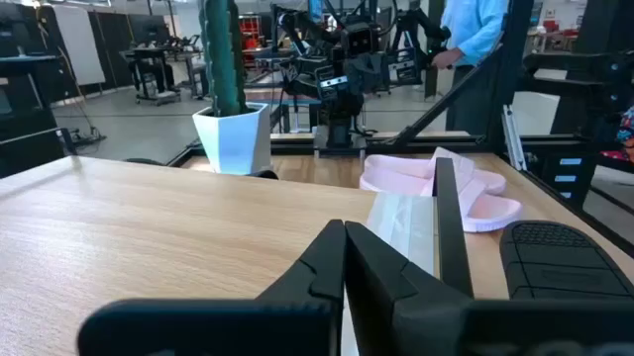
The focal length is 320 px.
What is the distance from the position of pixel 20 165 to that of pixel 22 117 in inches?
16.98

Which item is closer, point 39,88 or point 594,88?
point 594,88

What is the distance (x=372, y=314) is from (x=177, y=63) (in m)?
5.910

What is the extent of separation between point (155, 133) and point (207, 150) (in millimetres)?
3784

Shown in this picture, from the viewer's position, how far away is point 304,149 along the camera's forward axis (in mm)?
773

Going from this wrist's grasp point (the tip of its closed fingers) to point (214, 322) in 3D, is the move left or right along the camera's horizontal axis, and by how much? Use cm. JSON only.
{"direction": "left", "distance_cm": 2.1}

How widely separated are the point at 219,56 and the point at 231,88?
5.6 cm

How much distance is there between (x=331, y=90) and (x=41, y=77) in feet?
11.892

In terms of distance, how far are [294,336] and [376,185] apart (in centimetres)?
53.3

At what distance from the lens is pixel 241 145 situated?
588 mm

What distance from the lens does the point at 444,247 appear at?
18.8 cm

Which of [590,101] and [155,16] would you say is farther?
[155,16]

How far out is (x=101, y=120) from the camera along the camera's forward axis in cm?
449.8

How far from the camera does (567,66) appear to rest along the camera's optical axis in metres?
0.695

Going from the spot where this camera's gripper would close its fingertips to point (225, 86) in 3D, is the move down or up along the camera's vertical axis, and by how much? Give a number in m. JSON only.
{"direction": "up", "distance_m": 0.189}

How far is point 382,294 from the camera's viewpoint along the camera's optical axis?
6.3 cm

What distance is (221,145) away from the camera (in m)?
0.589

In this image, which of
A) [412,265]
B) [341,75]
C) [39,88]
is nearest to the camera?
[412,265]

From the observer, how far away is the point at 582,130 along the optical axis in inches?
29.37

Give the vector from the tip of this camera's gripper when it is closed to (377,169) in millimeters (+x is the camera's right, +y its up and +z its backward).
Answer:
(100, 40, -495)

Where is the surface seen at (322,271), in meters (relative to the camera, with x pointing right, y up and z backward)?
(0.001, -0.019, -0.068)

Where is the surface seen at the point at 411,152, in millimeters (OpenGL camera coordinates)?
(217, 66, -752)

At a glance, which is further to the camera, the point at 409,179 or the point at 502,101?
the point at 502,101

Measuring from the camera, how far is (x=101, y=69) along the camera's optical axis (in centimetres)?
454.5

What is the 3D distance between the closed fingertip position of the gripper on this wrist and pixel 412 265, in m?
0.040

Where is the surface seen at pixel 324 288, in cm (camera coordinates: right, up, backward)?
(0.1, -2.0, -6.1)

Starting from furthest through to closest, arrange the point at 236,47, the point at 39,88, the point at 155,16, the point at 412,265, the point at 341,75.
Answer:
the point at 155,16
the point at 39,88
the point at 341,75
the point at 236,47
the point at 412,265
